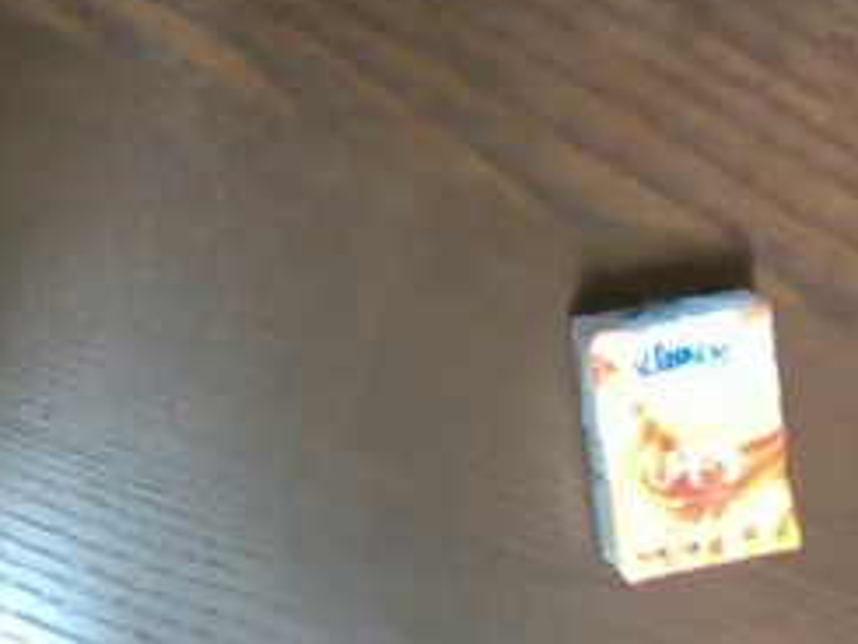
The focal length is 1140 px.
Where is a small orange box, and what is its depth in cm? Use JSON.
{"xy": [681, 355], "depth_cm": 31.2}
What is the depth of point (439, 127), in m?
0.326
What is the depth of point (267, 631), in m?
0.334
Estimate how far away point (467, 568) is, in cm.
34.0
